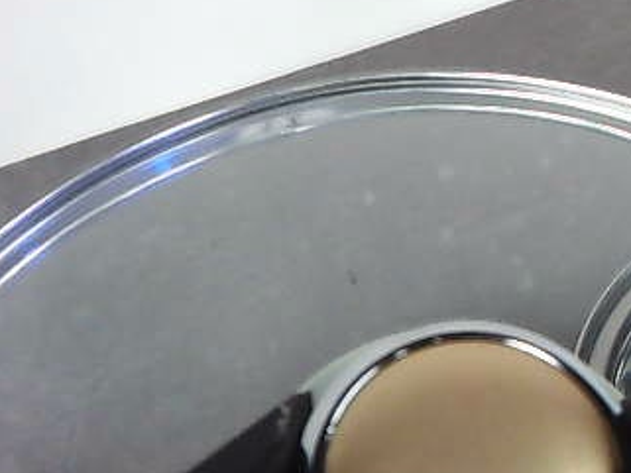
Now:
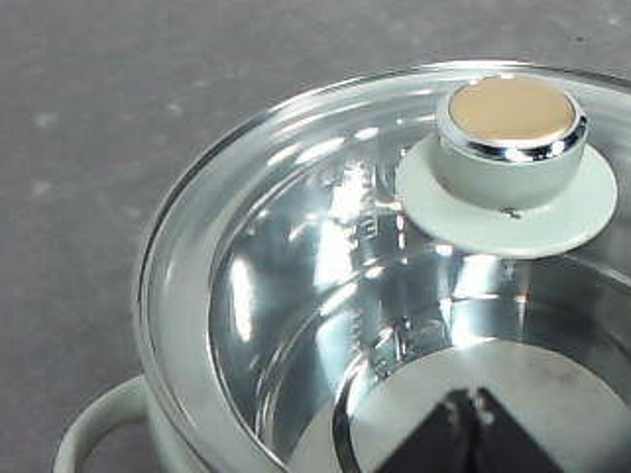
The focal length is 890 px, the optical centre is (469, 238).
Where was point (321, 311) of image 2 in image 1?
out of view
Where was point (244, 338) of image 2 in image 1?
out of view
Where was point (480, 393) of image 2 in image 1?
on the gripper
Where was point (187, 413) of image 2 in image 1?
out of view
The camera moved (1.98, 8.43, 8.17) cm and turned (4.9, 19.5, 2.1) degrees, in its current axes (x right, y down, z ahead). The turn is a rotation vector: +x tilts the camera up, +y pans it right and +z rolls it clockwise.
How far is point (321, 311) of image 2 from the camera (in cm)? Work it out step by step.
In image 1: out of view, so can't triangulate
Depth ≈ 34.8 cm
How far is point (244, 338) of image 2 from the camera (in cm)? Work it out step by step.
In image 1: out of view, so can't triangulate
Depth ≈ 30.7 cm
